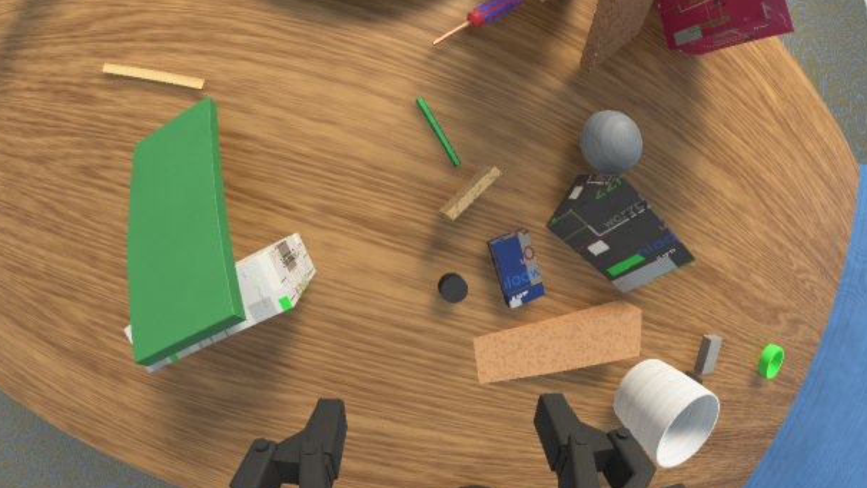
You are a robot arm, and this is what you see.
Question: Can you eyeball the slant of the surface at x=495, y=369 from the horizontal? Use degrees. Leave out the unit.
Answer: 12

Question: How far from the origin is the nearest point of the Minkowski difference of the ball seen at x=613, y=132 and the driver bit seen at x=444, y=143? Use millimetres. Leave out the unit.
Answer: 107

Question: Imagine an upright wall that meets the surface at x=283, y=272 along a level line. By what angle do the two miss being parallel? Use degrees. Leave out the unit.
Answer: 1

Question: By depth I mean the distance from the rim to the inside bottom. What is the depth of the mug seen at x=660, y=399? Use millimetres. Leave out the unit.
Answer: 90

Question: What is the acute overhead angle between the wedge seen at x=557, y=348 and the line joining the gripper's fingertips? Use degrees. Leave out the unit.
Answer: 10

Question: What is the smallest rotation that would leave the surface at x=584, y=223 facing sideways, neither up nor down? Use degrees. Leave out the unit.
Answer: 41

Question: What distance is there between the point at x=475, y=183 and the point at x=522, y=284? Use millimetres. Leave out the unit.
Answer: 99

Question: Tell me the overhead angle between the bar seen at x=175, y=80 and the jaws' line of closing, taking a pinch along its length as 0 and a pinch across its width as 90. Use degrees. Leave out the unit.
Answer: 20

